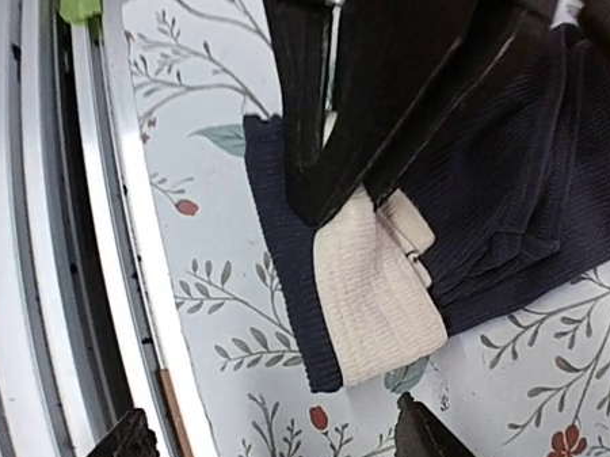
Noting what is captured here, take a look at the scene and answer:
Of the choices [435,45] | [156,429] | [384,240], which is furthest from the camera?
[156,429]

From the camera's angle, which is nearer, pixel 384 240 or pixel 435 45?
pixel 435 45

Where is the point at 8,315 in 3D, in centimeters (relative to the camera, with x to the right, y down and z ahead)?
(-11.7, 3.7, 15.6)

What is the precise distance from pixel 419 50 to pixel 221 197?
0.097 meters

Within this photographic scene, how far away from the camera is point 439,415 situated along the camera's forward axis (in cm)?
14.7

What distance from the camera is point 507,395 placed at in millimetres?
147

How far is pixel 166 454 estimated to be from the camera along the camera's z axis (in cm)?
16.2

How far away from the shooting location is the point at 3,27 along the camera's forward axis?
0.186 m

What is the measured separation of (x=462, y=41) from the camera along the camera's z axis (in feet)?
0.314

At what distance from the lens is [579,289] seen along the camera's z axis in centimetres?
15.4

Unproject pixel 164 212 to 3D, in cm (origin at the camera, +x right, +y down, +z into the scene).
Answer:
(-5.1, -0.6, 16.4)

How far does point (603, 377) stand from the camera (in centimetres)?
14.6

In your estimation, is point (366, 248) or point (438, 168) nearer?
point (366, 248)

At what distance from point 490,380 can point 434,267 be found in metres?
0.047

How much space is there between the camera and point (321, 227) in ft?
0.416

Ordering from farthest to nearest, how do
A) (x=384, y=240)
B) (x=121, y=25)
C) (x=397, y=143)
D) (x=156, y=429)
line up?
(x=121, y=25)
(x=156, y=429)
(x=384, y=240)
(x=397, y=143)

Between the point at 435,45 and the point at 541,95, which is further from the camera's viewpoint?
the point at 541,95

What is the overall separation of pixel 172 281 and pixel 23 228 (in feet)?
0.231

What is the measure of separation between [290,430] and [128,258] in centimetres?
9.5

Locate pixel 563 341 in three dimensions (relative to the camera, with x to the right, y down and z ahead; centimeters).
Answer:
(9.6, 4.3, 15.0)

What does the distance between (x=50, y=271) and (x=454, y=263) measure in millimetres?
147

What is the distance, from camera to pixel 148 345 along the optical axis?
17.9 centimetres

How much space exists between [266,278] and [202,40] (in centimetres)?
10.2
